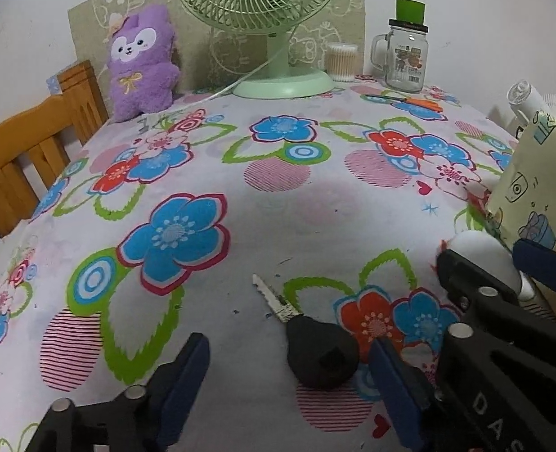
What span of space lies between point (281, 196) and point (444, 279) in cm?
12.6

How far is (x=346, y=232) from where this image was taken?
171 mm

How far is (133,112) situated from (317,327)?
1.547ft

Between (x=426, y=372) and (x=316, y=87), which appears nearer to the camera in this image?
(x=426, y=372)

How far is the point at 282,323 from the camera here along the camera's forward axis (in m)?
0.13

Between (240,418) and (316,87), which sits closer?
(240,418)

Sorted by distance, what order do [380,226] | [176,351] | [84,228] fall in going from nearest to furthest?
[176,351]
[380,226]
[84,228]

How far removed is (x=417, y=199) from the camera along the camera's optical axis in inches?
7.61

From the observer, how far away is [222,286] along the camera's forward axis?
147mm

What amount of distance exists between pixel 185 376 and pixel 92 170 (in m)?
0.32

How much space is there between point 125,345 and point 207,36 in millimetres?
542

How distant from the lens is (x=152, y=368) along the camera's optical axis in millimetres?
113

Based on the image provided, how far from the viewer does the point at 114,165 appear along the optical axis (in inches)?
11.07

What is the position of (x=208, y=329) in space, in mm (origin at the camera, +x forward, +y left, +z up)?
(128, 35, -51)

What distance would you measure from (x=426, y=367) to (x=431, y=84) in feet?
2.08

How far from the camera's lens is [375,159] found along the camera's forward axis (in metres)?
0.24

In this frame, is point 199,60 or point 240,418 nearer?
point 240,418

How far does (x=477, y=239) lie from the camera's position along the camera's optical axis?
0.445ft

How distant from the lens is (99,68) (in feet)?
1.36

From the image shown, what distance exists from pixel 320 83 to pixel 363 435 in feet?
1.47

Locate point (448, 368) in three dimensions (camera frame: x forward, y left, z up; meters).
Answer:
(0.055, -0.045, -0.036)

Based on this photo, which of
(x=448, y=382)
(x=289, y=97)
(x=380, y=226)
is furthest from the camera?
(x=289, y=97)

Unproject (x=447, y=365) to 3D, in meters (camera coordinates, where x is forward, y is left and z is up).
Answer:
(0.056, -0.045, -0.035)
